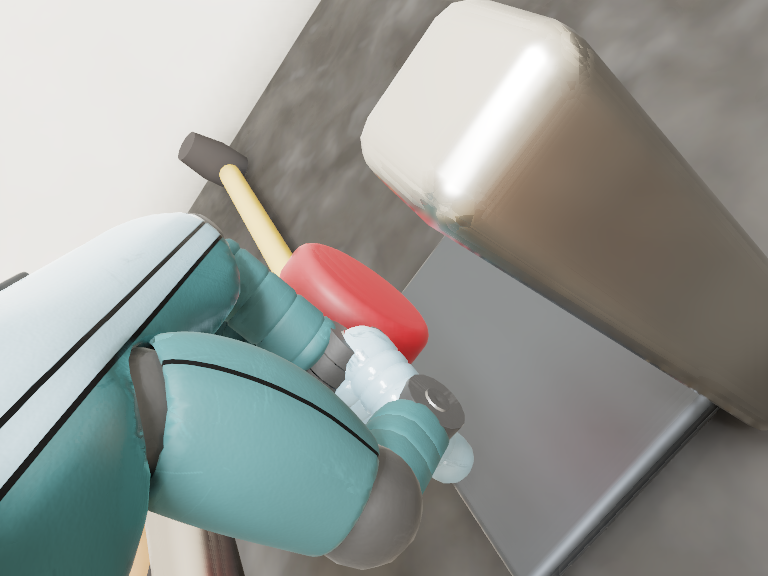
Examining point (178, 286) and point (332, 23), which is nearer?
point (178, 286)

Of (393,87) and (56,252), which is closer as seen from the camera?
(393,87)

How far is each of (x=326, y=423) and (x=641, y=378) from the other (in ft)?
0.41

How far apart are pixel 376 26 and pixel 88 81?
0.24 meters

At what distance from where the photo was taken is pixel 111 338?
7.5 centimetres

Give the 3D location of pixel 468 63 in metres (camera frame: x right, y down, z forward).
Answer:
(0.010, -0.027, 0.072)

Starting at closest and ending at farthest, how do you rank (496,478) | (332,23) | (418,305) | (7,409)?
1. (7,409)
2. (496,478)
3. (418,305)
4. (332,23)

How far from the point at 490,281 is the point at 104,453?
18.5 centimetres

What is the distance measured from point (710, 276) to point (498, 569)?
0.467 ft

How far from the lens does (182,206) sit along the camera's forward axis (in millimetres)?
560

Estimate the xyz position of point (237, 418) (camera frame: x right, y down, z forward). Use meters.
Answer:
(-0.019, 0.017, 0.077)

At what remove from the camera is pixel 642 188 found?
80 millimetres

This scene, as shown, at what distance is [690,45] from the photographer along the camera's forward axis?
221mm

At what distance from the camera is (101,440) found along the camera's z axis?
0.07 metres

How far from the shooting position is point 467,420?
218mm

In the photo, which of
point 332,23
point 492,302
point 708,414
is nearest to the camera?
point 708,414

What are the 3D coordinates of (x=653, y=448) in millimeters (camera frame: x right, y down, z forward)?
(75, 45, 169)

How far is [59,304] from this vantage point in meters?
0.07

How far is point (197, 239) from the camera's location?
10.8 cm

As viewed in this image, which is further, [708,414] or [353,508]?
[708,414]

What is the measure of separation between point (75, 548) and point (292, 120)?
41.6cm

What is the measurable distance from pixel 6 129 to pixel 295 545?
50.2 cm

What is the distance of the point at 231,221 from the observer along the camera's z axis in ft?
1.51
